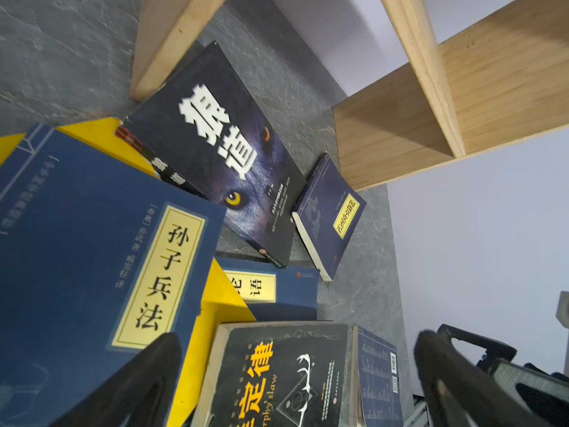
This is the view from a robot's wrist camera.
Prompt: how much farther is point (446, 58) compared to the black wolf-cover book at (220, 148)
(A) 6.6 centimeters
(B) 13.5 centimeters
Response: (B)

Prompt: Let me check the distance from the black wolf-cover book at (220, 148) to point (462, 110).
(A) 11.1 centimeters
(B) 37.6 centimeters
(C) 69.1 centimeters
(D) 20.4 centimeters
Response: (B)

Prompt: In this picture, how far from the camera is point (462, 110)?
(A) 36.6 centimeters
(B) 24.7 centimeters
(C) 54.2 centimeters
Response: (A)

